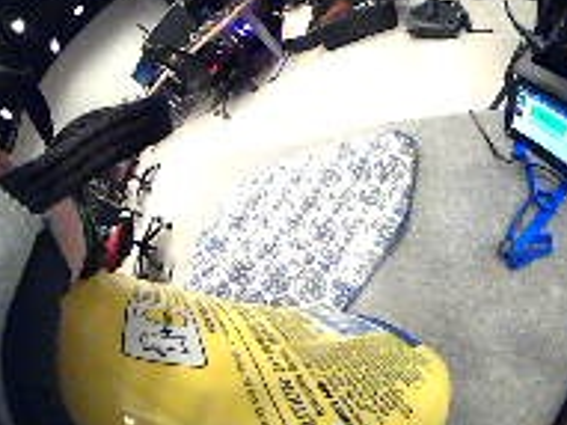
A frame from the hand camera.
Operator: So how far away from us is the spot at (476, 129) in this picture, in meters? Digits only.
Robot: 0.20
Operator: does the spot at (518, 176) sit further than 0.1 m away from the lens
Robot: yes
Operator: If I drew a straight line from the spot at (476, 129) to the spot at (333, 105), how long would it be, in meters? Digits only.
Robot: 1.15
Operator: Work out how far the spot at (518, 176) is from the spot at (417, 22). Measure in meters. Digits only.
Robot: 1.42
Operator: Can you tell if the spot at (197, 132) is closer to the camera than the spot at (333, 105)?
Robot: no
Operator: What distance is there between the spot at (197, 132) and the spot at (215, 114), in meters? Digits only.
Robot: 0.37
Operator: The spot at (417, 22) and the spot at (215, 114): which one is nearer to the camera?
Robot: spot at (417, 22)
